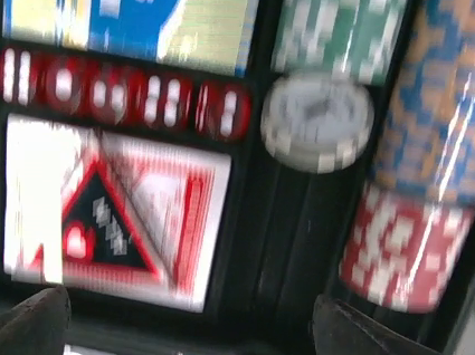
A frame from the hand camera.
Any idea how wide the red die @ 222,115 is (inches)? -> Close to 0.8 inches.
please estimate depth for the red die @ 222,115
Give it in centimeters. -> I'd say 18.1 centimeters.
